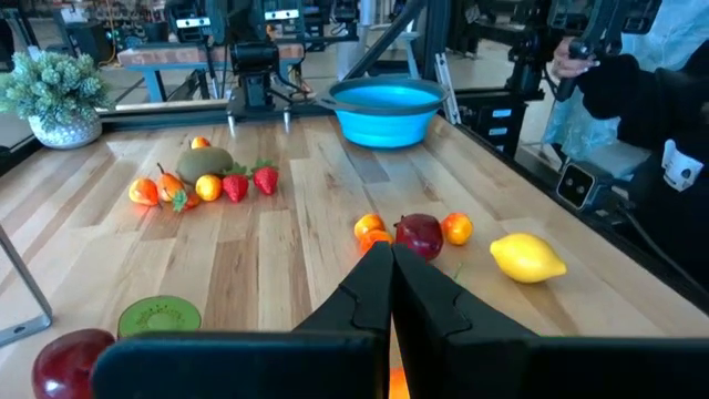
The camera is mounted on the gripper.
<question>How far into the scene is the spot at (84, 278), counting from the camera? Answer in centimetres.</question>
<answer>approx. 33.7 cm</answer>
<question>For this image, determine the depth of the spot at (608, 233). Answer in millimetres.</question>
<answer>approx. 383 mm</answer>
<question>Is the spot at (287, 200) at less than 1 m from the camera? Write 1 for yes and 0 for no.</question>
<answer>1</answer>
